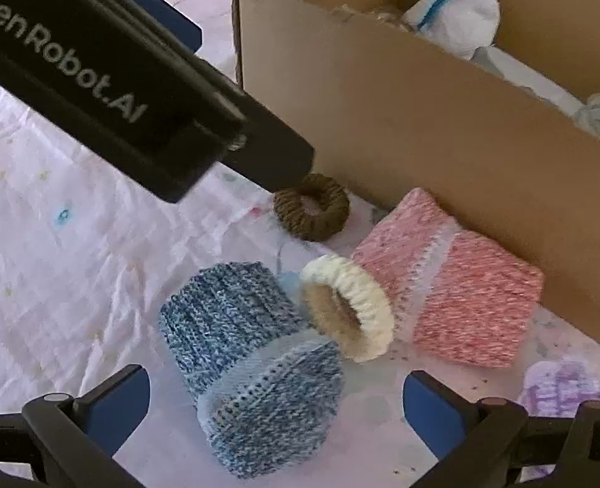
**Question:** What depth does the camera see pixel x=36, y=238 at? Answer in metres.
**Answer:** It's about 0.23 m away.

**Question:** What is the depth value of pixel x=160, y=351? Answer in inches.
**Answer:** Close to 8 in.

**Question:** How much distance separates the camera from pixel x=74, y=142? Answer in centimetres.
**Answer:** Somewhere near 27 cm.

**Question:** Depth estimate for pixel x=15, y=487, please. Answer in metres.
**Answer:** 0.05 m from the camera.

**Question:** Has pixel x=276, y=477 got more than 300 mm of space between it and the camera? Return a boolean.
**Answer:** False

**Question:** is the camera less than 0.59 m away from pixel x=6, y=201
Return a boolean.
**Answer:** True

